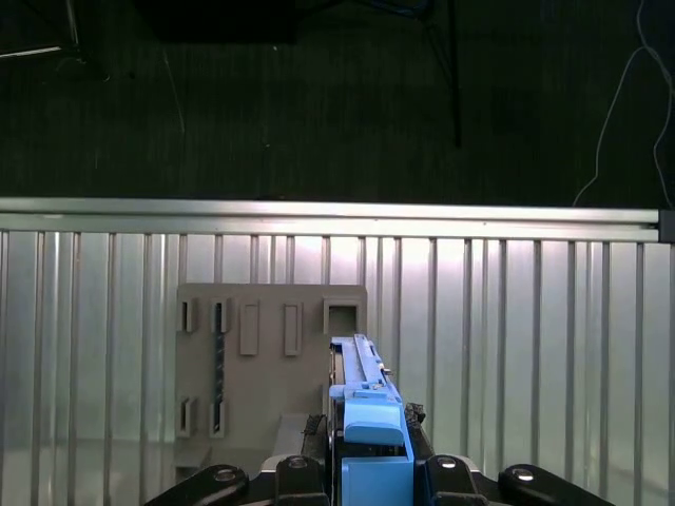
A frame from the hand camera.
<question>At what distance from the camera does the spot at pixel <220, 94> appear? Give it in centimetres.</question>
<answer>Approx. 128cm.</answer>
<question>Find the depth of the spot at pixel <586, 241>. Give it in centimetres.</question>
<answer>Approx. 47cm.</answer>
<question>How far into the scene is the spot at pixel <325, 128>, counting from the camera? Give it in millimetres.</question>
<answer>Approx. 1284mm.</answer>
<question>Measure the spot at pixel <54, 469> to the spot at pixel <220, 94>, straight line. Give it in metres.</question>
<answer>Approx. 1.11m.</answer>
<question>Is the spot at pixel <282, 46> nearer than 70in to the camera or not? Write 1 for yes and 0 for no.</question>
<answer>1</answer>
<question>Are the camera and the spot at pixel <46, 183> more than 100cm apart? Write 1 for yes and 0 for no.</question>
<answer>1</answer>
